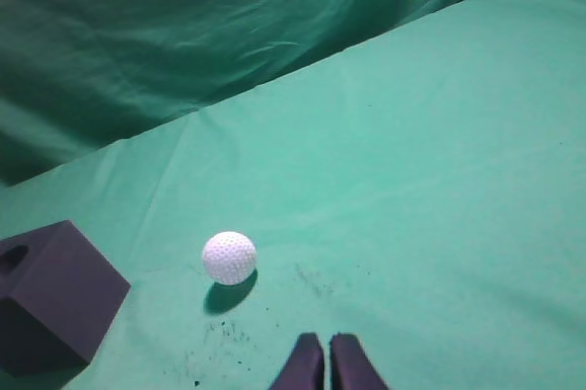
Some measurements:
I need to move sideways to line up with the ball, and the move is 6 centimetres to the left.
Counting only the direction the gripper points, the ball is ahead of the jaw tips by 21 centimetres.
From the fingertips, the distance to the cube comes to 31 centimetres.
